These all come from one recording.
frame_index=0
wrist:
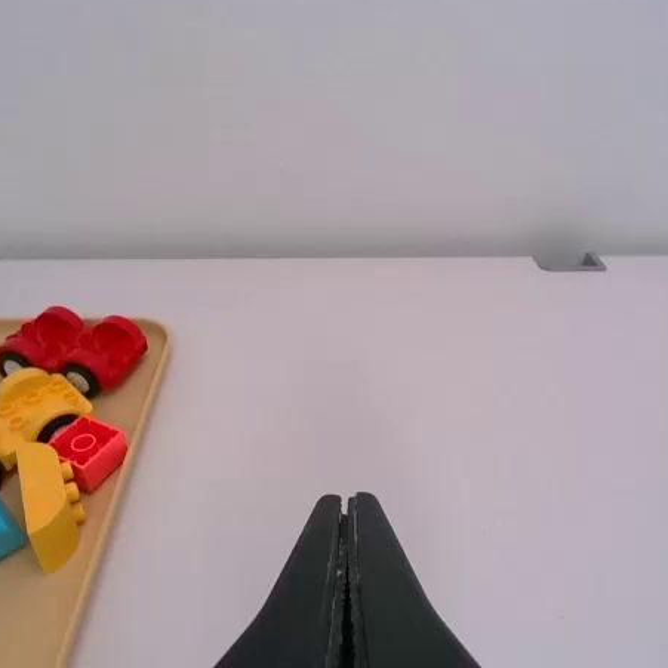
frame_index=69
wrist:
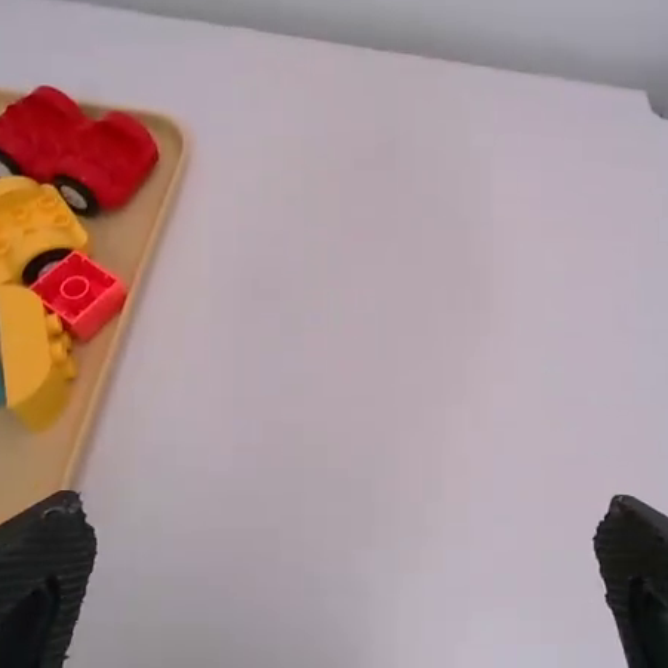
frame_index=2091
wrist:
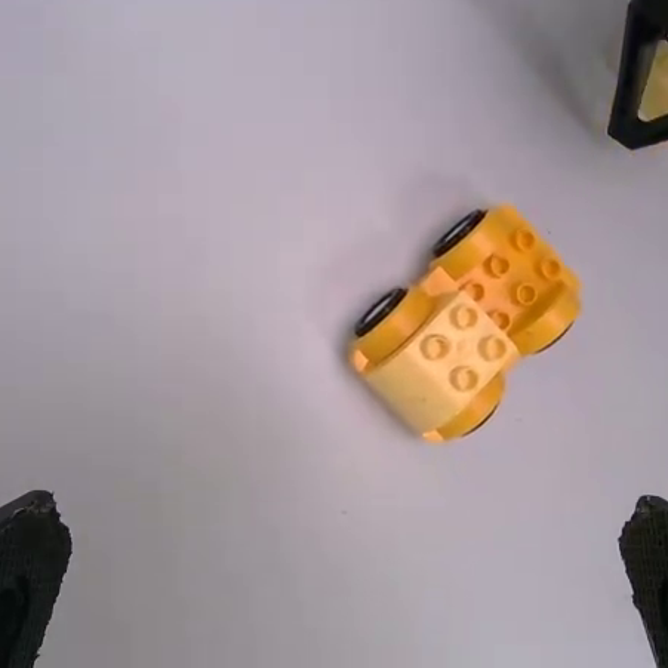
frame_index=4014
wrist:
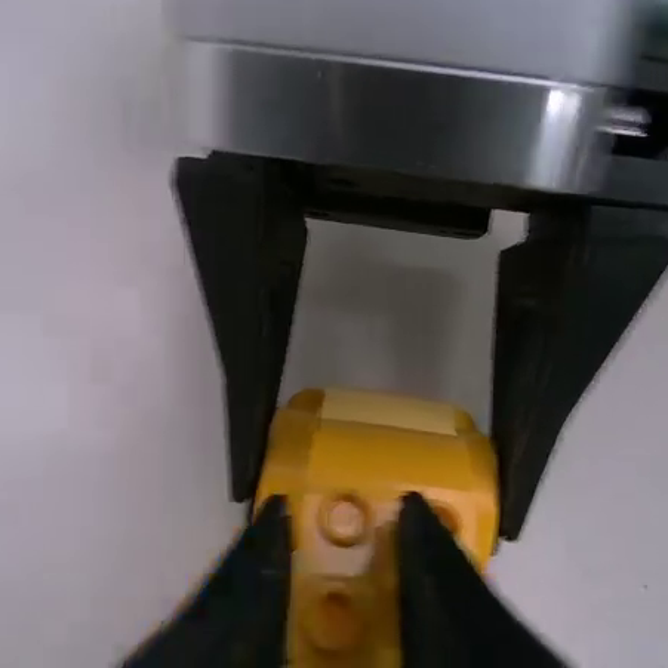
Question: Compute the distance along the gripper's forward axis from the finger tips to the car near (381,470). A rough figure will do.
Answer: 16 millimetres

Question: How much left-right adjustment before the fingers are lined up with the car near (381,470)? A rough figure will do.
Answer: right by 7 millimetres

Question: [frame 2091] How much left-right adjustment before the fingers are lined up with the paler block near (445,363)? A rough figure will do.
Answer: right by 38 millimetres

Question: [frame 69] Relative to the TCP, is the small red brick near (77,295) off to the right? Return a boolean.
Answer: false

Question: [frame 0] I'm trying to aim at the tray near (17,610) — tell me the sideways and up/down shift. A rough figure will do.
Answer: left by 152 millimetres and down by 168 millimetres

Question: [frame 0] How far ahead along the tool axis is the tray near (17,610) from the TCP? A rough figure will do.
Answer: 110 millimetres

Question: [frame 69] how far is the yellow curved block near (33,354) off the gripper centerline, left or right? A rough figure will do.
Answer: left by 135 millimetres

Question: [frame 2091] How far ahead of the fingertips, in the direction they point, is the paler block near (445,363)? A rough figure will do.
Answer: 114 millimetres

